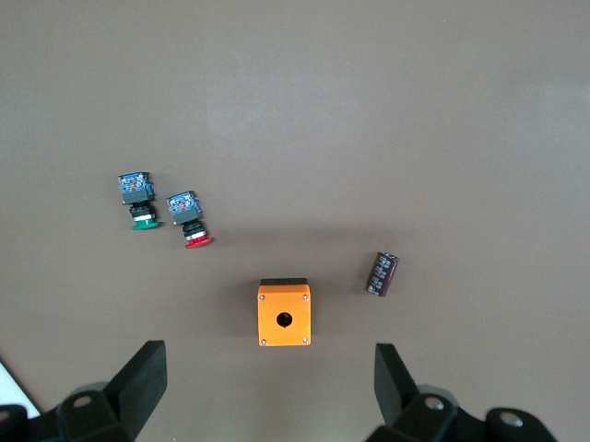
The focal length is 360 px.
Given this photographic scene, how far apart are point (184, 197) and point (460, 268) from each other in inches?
16.83

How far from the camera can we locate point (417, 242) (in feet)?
1.783

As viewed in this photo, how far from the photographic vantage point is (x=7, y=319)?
538 mm

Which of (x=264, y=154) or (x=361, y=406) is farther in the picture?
(x=361, y=406)

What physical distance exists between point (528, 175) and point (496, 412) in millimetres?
538

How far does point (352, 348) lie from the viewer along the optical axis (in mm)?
571

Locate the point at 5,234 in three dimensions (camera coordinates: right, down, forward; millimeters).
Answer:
(-425, 17, 515)

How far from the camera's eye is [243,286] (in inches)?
21.47

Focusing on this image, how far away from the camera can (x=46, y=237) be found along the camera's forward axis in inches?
20.42

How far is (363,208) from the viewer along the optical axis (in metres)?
0.531

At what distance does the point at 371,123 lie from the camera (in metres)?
0.509

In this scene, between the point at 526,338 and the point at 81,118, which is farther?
the point at 526,338

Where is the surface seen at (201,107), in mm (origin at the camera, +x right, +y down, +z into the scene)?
(-134, -161, 496)

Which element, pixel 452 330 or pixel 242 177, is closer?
pixel 242 177

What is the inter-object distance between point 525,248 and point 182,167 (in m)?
0.536

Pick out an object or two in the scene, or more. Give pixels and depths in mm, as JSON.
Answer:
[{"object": "green button", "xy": [139, 201], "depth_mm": 488}, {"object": "box", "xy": [285, 314], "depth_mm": 497}, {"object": "red button", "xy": [189, 219], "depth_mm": 494}]

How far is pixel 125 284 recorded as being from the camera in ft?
1.762

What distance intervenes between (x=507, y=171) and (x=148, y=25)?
55.0 cm
